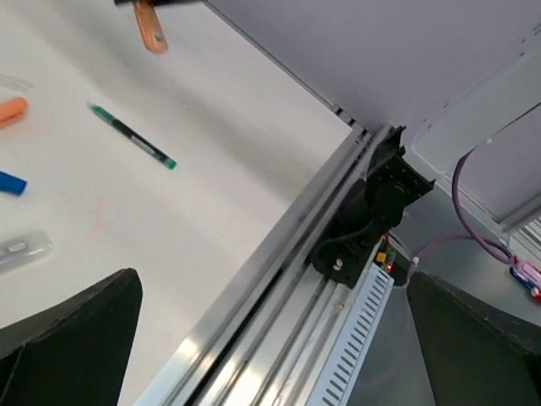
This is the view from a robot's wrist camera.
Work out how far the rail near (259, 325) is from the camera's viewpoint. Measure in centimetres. about 47.0 centimetres
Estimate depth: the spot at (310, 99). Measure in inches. about 30.7 inches
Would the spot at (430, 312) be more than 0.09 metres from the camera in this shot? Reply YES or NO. YES
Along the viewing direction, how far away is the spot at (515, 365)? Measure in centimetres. about 7.9 centimetres
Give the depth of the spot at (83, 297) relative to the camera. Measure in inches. about 4.5 inches
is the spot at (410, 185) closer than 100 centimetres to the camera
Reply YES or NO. YES
